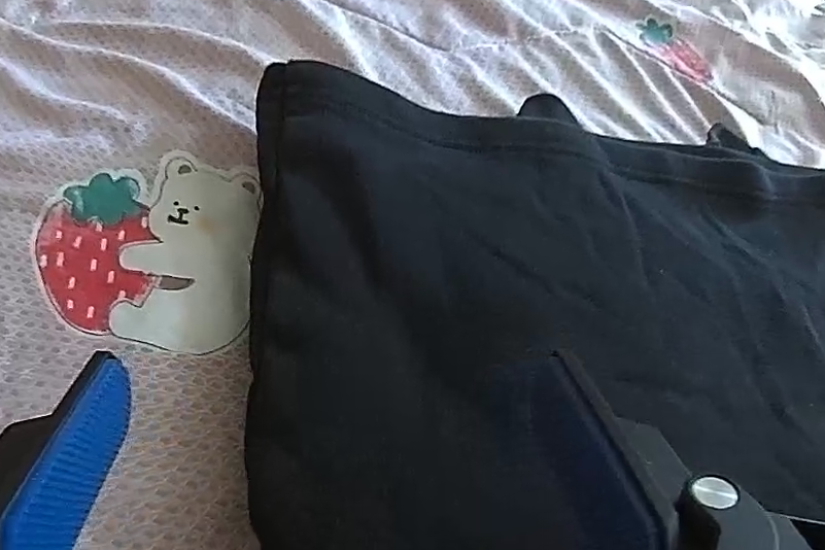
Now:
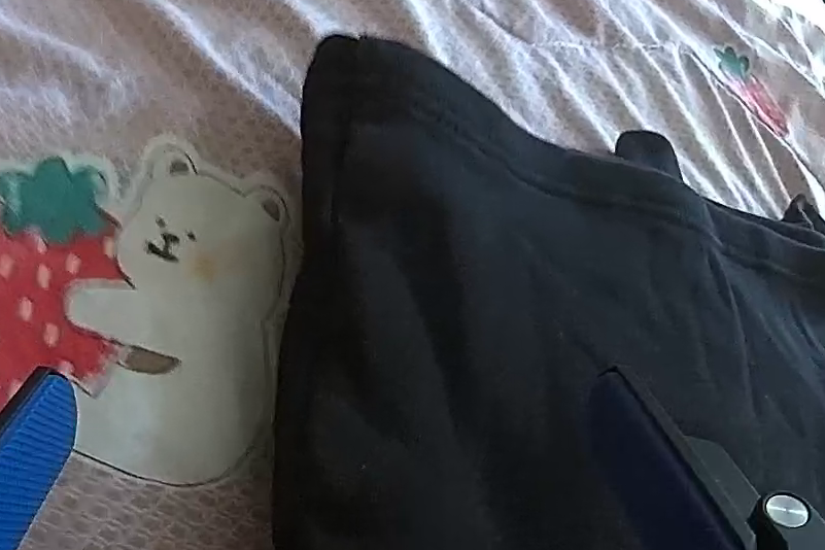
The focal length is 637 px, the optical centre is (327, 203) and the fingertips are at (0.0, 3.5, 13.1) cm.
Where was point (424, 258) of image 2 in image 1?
[342, 191]
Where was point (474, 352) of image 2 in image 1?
[379, 244]
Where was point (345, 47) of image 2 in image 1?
[278, 71]
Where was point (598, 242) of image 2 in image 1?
[490, 173]
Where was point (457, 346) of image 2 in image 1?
[366, 241]
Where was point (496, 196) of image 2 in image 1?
[397, 150]
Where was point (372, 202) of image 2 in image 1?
[300, 161]
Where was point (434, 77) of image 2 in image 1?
[340, 80]
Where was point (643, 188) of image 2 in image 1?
[528, 133]
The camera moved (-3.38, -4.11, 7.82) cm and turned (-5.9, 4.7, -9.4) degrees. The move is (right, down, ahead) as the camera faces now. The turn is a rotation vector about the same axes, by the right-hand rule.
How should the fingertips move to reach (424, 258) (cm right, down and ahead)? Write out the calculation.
Match in image 1: (342, 191)
Lens distortion: small
With the camera's turn undone = (342, 191) rotated by (5.9, -4.7, 9.4) degrees = (297, 124)
Parallax in y = 124 - 258 = -134 px
Pixels from centre = 124 - 203 = -79 px
Depth = (focal length * move down - pixels from centre * move ahead) / parallax = (637 * (-4.11) - (-79) * 7.82) / (-134) = (-2618.07 - (-617.78)) / (-134) = -2000.29 / (-134) = 14.9 cm
Right of the camera = (x - centre x) * depth / focal length = (424 - 327) * 14.9 / 637 = 2.3 cm
Down from the camera = (y - centre y) * depth / focal length = (258 - 203) * 14.9 / 637 = 1.3 cm
Offset = (right, down, depth) - fingertips = (2.3, 1.3, 14.9) - (0.0, 3.5, 13.1) = (2.3, -2.2, 1.8) cm
Is that point where the fingertips would close? no
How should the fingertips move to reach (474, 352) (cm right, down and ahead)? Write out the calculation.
Match in image 1: (379, 244)
Lens distortion: small
With the camera's turn undone = (379, 244) rotated by (5.9, -4.7, 9.4) degrees = (325, 182)
Parallax in y = 182 - 352 = -170 px
Pixels from centre = 182 - 203 = -21 px
Depth = (focal length * move down - pixels from centre * move ahead) / parallax = (637 * (-4.11) - (-21) * 7.82) / (-170) = (-2618.07 - (-164.22)) / (-170) = -2453.85 / (-170) = 14.4 cm
Right of the camera ~ 3.5 cm
Down from the camera ~ 3.5 cm
Offset = (right, down, depth) - fingertips = (3.5, 3.5, 14.4) - (0.0, 3.5, 13.1) = (3.5, 0.0, 1.3) cm
Is that point where the fingertips would close? maybe
